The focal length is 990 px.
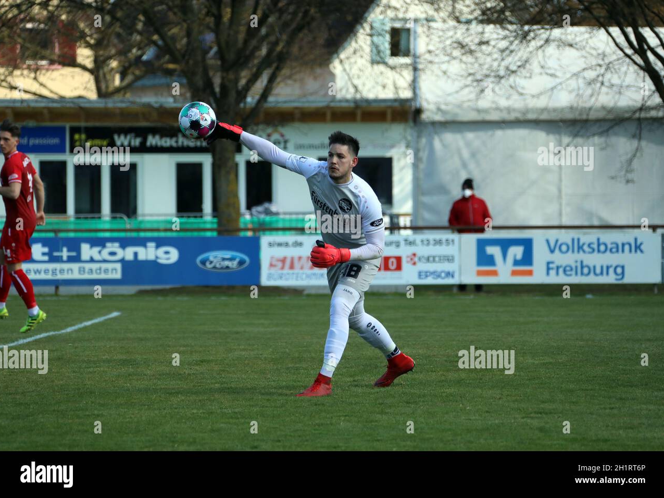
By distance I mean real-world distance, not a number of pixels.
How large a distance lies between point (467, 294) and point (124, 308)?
715 centimetres

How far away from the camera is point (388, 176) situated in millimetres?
30967

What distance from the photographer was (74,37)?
907 inches

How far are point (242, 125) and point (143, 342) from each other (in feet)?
39.6

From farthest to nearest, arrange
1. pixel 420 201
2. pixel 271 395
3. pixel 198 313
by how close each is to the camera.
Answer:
pixel 420 201 > pixel 198 313 > pixel 271 395

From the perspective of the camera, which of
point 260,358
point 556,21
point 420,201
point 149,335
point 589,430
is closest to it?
point 589,430

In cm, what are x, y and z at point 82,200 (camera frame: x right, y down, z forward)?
(-793, -154, 3144)

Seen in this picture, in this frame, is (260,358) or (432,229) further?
(432,229)

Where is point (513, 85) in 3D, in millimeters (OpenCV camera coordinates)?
(4680, -4229, 25590)

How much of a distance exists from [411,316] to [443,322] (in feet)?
3.47

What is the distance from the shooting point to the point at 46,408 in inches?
279

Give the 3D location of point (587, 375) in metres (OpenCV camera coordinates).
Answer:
(2.23, 1.10, 8.65)

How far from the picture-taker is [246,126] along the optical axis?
77.0ft

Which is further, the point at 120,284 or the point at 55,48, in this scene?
the point at 55,48

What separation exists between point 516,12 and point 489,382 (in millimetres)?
13204

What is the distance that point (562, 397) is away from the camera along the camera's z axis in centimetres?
748

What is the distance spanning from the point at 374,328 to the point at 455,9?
48.0 ft

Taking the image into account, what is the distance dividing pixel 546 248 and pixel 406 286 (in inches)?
117

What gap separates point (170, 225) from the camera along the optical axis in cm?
2735

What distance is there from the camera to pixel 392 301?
1862 centimetres

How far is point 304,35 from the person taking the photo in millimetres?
23360

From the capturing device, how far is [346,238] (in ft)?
26.0
